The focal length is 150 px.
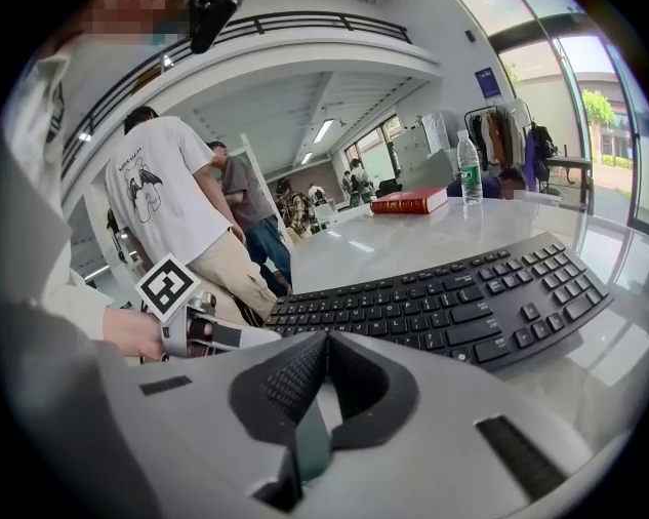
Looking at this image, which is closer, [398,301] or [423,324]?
[423,324]

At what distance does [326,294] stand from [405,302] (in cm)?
10.9

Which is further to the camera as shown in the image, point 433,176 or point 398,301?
point 433,176

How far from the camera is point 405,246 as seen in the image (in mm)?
308

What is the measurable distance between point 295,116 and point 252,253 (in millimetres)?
3115

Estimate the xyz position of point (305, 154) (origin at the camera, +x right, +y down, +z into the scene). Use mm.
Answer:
(-668, -3537, 4587)

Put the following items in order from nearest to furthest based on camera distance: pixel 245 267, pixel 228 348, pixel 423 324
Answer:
1. pixel 423 324
2. pixel 228 348
3. pixel 245 267

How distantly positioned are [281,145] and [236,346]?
4781mm

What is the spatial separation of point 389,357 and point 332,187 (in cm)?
555.8

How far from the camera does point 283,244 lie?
1263 millimetres

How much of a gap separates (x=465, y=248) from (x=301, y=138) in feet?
15.71

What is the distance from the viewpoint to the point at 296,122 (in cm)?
269.8

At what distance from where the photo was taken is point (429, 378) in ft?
0.15

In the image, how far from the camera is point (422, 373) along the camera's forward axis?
48 mm

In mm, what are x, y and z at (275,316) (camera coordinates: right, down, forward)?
(-79, 92, 235)

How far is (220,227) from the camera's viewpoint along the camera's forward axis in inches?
23.91

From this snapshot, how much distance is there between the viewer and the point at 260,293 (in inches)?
29.44

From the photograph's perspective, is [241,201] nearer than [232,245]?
No

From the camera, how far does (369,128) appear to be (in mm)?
3557

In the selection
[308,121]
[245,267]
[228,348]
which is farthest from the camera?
[308,121]

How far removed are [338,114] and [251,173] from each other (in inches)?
131.62

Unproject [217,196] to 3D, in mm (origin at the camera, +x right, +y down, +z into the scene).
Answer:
(-494, -289, 605)

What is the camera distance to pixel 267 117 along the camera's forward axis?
7.137 ft
